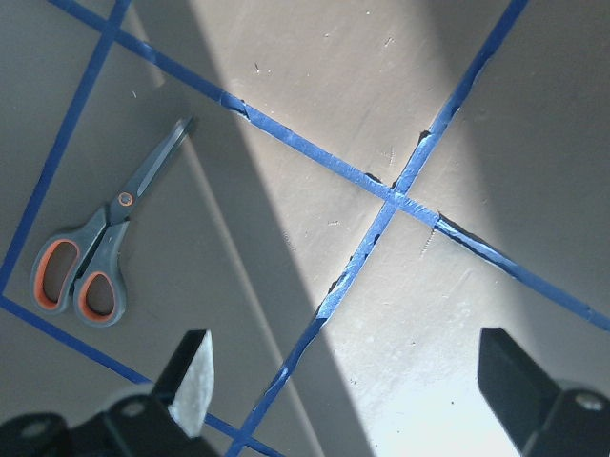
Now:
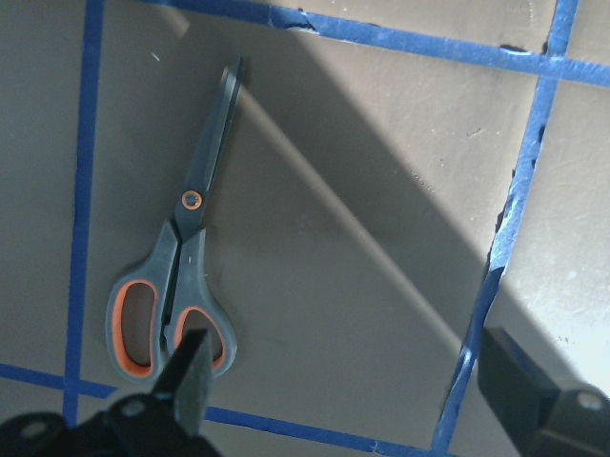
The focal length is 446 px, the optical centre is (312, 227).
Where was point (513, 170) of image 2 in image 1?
[351, 256]
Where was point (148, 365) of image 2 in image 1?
[55, 301]
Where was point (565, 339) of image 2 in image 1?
[354, 382]
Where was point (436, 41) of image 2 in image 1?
[325, 154]
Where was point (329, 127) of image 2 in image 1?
[238, 183]
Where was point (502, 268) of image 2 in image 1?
[325, 318]
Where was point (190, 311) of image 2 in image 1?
[98, 275]
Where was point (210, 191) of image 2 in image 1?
[140, 198]
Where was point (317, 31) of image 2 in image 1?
[249, 119]
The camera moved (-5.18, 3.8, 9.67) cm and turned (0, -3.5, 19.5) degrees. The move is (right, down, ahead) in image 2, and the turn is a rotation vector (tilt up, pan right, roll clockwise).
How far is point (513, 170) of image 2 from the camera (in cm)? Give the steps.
Same point in image 1: (351, 256)
Lens distortion: small
Corrected for the turn = (351, 256) rotated by (0, 3.5, -19.5) degrees = (386, 237)
Disparity in x = 386 - 513 = -127 px
Pixels from centre = 386 - 312 = 74 px
Depth = (focal length * move right - pixels from centre * move ahead) / disparity = (446 * (-5.18) - 74 * 9.67) / (-127) = (-2310.28 - 715.58) / (-127) = -3025.86 / (-127) = 23.8 cm
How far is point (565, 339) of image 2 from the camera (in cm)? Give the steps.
Same point in image 1: (354, 382)
Lens distortion: small
Corrected for the turn = (354, 382) rotated by (0, 3.5, -19.5) degrees = (431, 356)
Disparity in x = 431 - 565 = -134 px
Pixels from centre = 431 - 312 = 119 px
Depth = (focal length * move right - pixels from centre * move ahead) / disparity = (446 * (-5.18) - 119 * 9.67) / (-134) = (-2310.28 - 1150.73) / (-134) = -3461.01 / (-134) = 25.8 cm
